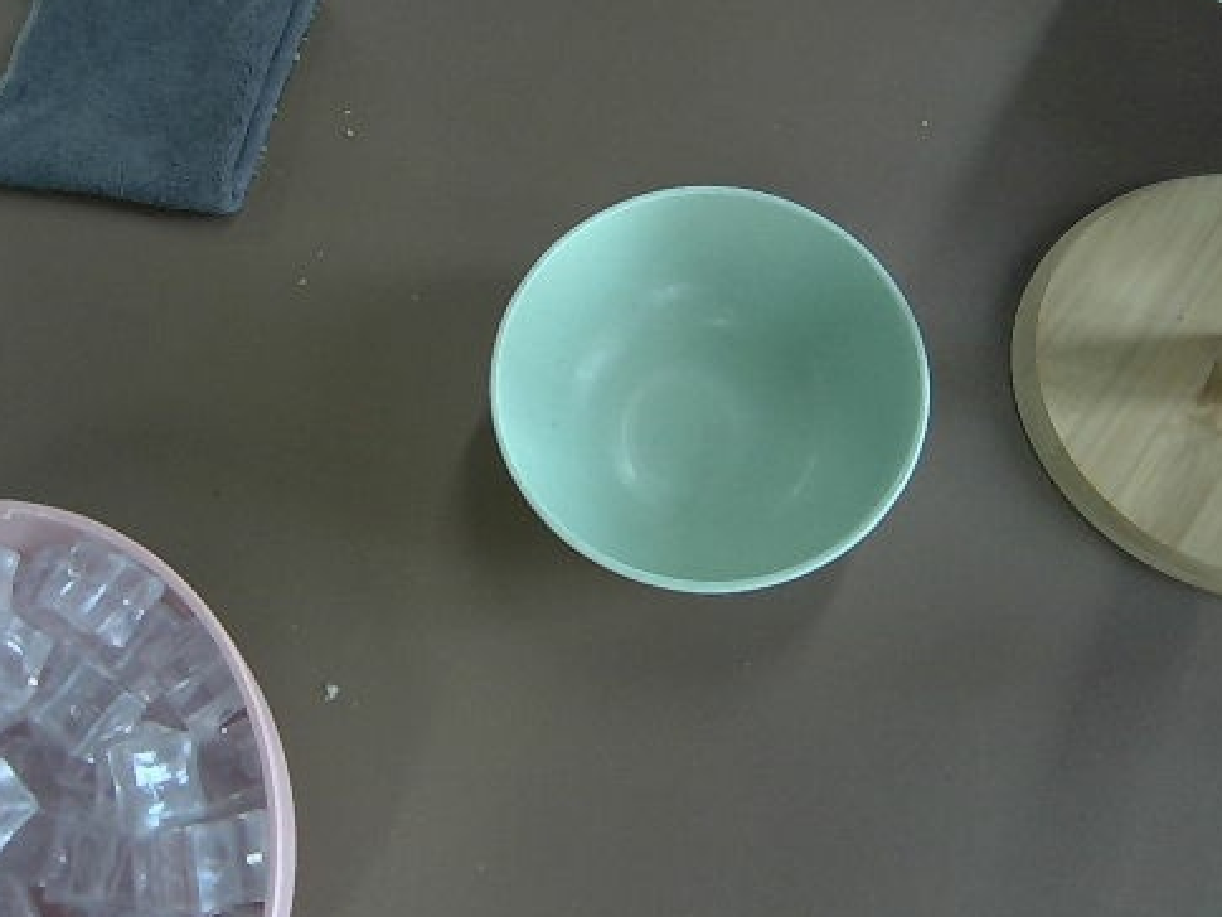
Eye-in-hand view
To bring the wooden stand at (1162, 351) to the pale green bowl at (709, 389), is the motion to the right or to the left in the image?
Left

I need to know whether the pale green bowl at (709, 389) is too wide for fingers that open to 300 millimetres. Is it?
No

